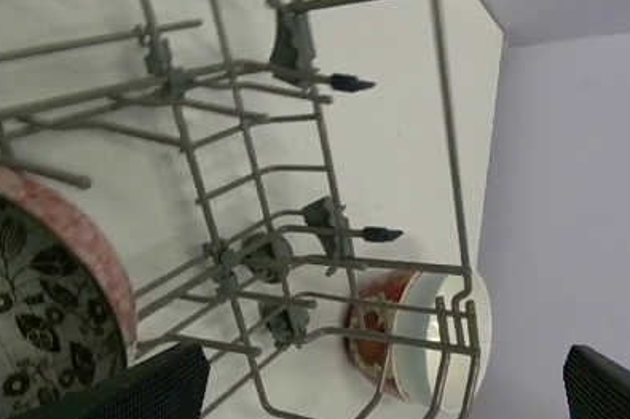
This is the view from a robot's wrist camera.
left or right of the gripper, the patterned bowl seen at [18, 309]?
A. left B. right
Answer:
A.
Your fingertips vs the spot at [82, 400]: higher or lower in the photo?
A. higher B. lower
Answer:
A.
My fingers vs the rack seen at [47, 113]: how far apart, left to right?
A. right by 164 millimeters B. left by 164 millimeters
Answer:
B.
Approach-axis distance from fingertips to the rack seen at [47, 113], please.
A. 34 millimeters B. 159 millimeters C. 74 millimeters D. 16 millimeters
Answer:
B.
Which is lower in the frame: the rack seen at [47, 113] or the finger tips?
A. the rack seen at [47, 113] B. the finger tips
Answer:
B.
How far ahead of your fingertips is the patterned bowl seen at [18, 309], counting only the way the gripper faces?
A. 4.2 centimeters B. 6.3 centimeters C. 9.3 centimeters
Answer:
B.
